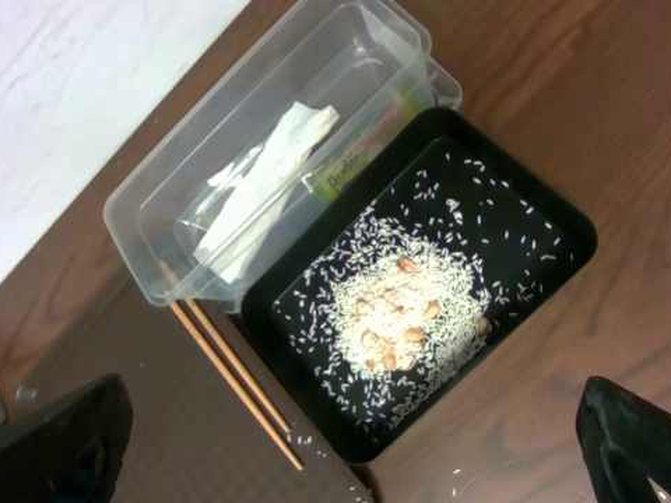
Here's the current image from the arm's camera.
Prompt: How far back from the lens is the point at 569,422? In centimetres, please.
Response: 34.3 centimetres from the camera.

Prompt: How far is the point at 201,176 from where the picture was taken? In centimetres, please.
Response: 48.9 centimetres, roughly.

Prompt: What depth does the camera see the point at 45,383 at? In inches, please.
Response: Maybe 22.0 inches.

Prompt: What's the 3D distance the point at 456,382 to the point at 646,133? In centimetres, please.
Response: Around 25.7 centimetres.

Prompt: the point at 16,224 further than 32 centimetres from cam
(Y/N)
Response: Y

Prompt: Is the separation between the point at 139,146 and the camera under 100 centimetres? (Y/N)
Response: Y

